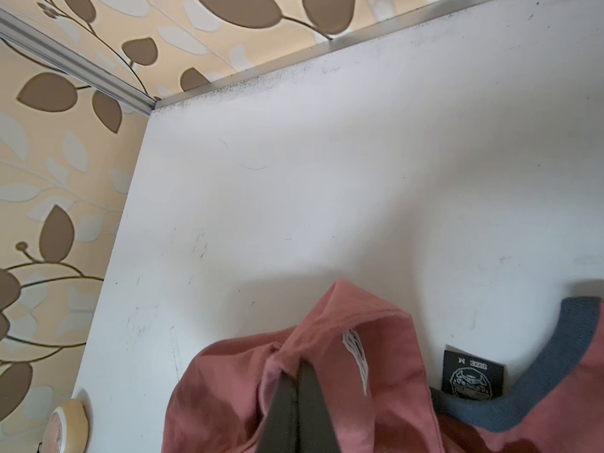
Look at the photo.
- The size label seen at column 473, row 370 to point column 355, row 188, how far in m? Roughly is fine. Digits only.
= 0.17
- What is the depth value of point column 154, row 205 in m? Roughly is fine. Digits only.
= 0.53
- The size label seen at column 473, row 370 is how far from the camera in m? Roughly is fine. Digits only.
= 0.22
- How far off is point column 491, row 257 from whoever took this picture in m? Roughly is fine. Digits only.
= 0.23
